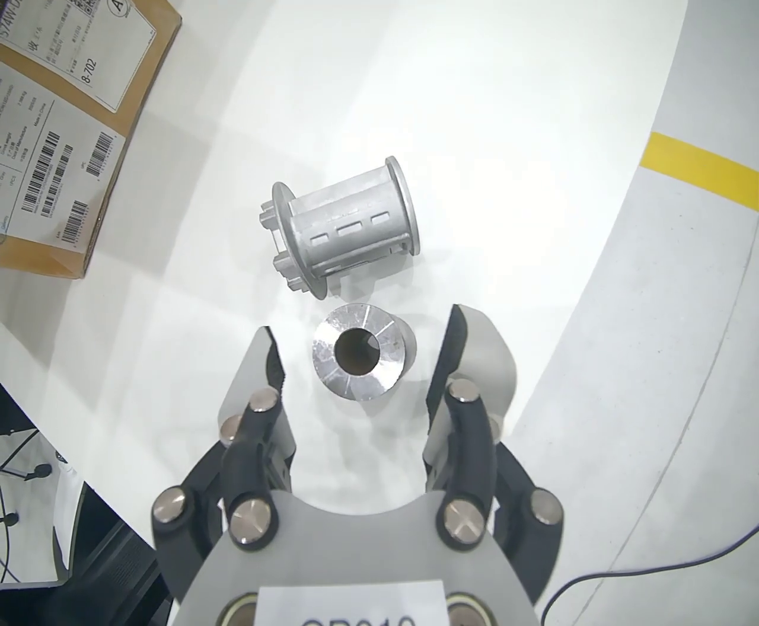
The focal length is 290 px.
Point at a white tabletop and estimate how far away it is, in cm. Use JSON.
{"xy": [474, 118], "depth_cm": 15.7}
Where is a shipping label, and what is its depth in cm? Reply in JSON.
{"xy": [59, 177], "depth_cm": 19.3}
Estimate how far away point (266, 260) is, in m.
0.191
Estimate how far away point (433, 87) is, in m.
0.162
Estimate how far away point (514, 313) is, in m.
0.153
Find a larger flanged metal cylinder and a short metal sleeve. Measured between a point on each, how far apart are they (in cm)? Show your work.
Larger flanged metal cylinder: at (341, 230), depth: about 12.6 cm
Short metal sleeve: at (328, 370), depth: about 12.1 cm
Gap in the image plane: about 6.1 cm
Depth gap = 12.6 - 12.1 = 0.5 cm
Straight-line distance = sqrt(gap in the image plane^2 + depth gap^2) = sqrt(6.1^2 + 0.5^2) = 6.1 cm
